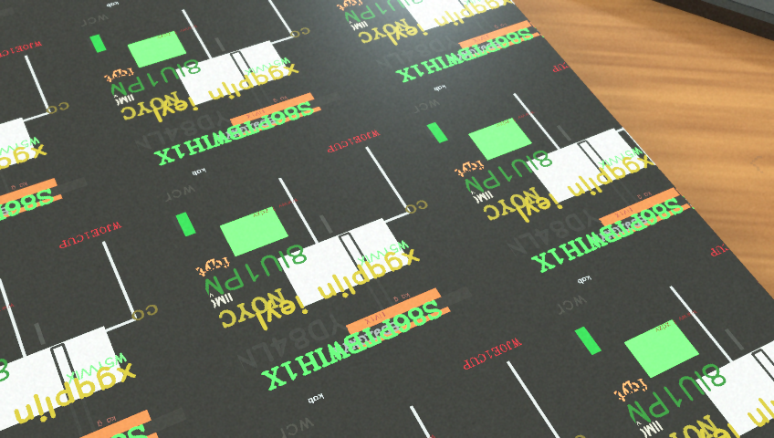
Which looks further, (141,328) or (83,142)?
(83,142)

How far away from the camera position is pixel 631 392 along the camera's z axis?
0.610ft

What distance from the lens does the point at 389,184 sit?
0.705ft

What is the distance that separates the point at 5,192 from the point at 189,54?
57 millimetres

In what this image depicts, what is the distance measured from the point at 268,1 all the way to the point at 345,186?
0.215 ft

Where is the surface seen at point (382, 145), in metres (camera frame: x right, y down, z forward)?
(-0.001, -0.017, 0.222)

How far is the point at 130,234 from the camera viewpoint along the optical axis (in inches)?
8.01

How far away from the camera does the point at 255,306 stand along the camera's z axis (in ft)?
0.637

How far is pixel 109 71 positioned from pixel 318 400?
10.2cm

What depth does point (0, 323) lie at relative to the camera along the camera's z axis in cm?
18.9

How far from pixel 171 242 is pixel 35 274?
1.11 inches

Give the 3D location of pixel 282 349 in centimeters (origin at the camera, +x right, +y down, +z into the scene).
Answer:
(-2.1, 2.6, 18.9)

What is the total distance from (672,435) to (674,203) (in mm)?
57

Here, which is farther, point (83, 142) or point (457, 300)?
point (83, 142)

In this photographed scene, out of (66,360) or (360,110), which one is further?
(360,110)

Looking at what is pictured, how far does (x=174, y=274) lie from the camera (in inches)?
7.80

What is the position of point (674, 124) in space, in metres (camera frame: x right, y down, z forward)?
(0.075, -0.025, 0.249)

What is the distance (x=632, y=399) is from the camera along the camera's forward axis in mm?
185

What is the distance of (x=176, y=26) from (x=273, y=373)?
10.3cm

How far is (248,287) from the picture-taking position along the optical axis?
0.197 m

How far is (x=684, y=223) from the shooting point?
0.212 meters
